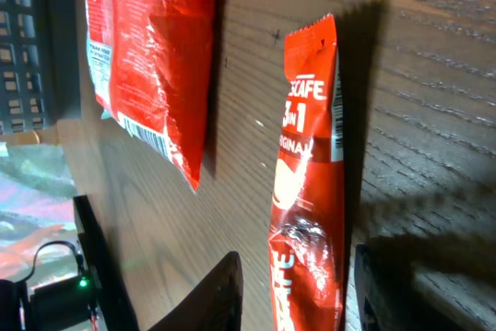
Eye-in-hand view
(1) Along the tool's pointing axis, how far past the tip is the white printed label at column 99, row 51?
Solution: That'd be 10.4 cm.
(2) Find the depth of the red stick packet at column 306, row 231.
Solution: Somewhere near 9.2 cm.
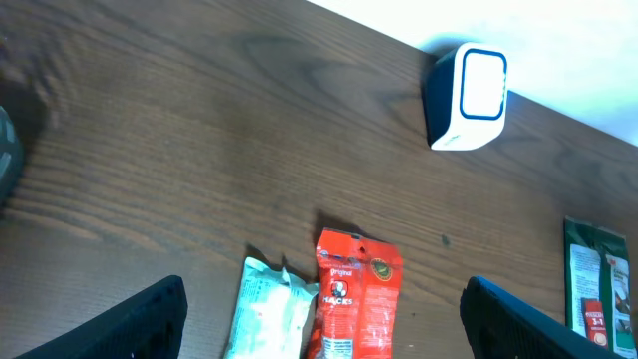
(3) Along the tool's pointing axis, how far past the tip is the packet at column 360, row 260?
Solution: That'd be 20.9 cm.
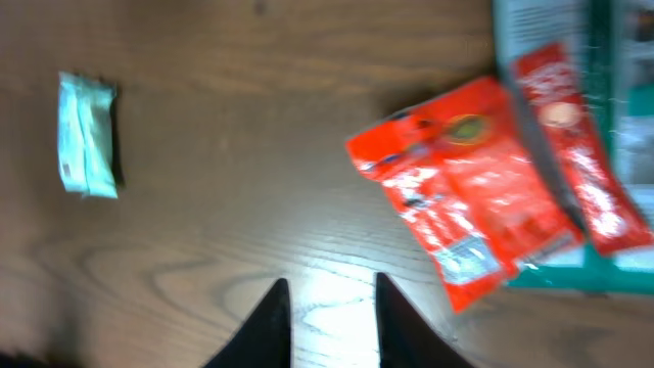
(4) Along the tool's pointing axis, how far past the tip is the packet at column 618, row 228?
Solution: That'd be 12.4 cm.
